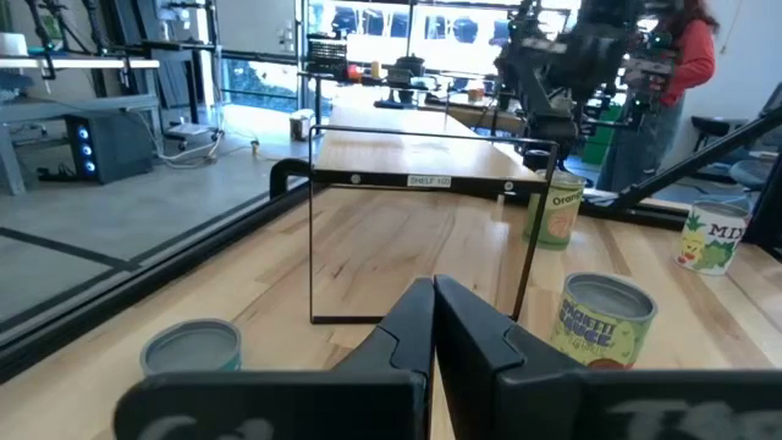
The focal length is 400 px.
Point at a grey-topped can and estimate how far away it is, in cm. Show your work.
Position in the image: (191, 348)
Edges: (143, 348), (241, 343)
Size in the image = √((241 - 143)² + (348 - 343)²) = 98 px
Real size ≈ 6.5 cm
Distance from the camera = focal length × real size / size in the image = 400 × 6.5 / 98 = 26.5 cm
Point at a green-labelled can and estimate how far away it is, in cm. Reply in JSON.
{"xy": [605, 318], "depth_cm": 27.1}
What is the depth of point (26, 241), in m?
2.141
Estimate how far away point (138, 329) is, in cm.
33.8
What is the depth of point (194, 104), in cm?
397.6
